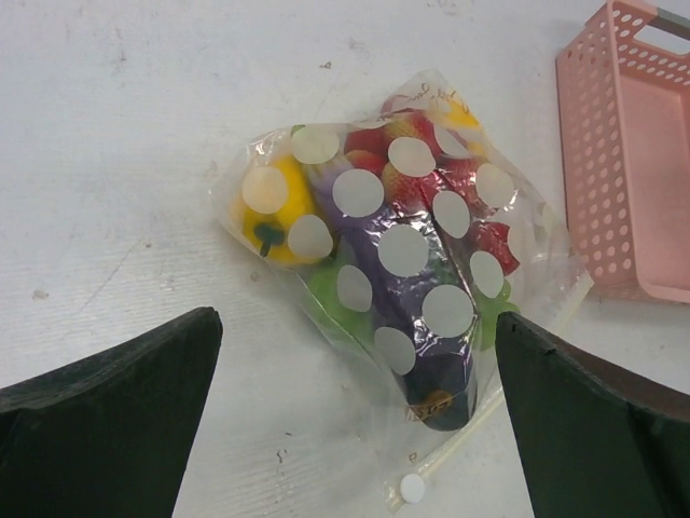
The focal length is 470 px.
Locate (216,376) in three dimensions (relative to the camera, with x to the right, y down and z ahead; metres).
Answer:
(-0.090, 0.082, 0.331)

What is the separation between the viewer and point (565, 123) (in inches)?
18.56

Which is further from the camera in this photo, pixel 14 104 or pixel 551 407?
pixel 14 104

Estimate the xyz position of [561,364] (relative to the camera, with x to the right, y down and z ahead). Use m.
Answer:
(0.046, 0.022, 0.095)

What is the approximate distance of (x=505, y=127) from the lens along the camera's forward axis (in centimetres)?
45.9

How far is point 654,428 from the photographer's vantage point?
62 mm

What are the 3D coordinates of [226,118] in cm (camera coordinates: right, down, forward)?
(-9.3, -11.1, 37.5)

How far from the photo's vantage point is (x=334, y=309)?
11.45 inches

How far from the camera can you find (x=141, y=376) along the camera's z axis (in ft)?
0.333

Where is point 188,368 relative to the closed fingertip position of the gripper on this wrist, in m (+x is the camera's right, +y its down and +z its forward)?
(-0.045, 0.010, -0.024)

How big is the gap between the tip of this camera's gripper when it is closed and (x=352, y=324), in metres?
0.139

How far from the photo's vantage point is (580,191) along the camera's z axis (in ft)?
1.441

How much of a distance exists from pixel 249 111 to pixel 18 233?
183 mm

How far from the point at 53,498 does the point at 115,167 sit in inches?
12.17

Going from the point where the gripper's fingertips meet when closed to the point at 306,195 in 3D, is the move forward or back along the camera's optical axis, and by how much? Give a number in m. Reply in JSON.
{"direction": "forward", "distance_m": 0.127}

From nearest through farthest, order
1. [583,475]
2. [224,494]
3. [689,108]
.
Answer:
[583,475], [224,494], [689,108]

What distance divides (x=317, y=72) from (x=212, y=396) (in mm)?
278

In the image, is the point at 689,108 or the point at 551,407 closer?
the point at 551,407

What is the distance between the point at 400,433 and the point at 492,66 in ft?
1.244

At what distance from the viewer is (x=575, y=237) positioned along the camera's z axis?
17.26 inches

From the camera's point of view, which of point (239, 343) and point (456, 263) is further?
point (239, 343)

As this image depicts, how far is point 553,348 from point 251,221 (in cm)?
22.1

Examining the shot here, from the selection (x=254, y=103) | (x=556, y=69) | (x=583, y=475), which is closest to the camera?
(x=583, y=475)

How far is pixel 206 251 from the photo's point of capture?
0.348m

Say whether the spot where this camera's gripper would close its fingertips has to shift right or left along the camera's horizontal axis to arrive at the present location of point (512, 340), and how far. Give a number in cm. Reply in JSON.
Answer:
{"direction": "right", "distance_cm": 4.3}

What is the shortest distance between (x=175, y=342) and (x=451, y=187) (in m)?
0.205

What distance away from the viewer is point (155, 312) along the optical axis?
0.329m
